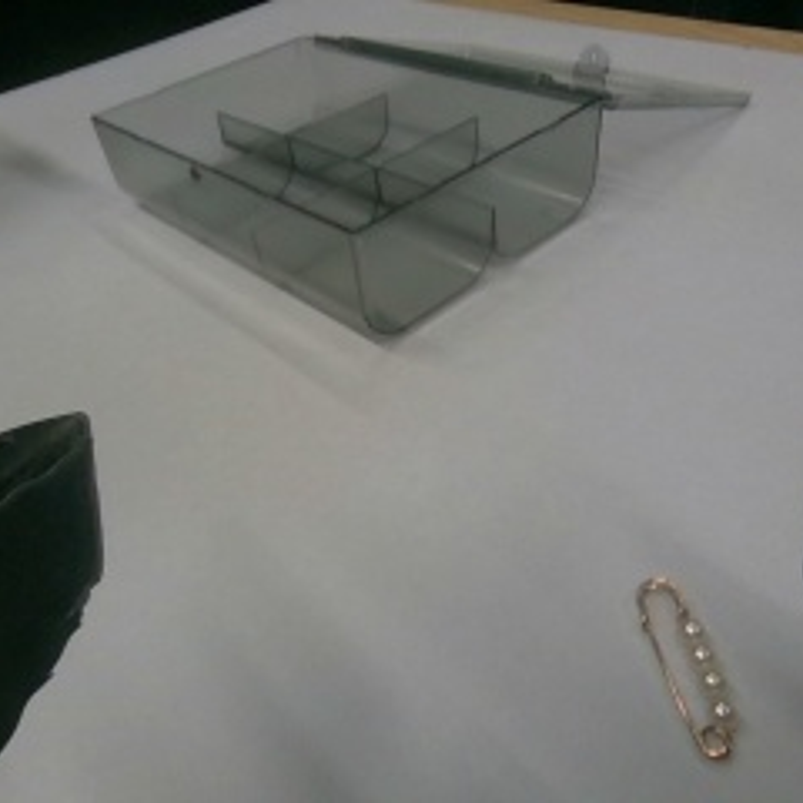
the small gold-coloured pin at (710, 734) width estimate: 1.2 cm
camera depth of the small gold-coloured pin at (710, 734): 14.1 cm
